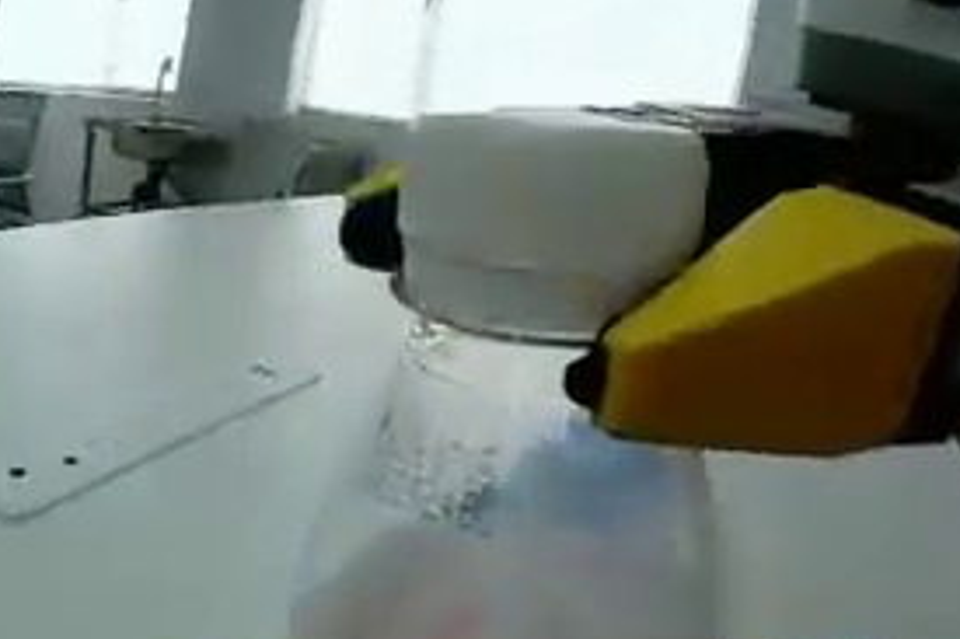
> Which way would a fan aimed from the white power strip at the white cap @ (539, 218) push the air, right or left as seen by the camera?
right
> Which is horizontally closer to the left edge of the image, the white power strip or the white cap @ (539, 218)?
the white power strip
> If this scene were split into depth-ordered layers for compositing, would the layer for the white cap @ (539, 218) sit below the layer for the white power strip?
no
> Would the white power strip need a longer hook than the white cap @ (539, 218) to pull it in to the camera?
yes
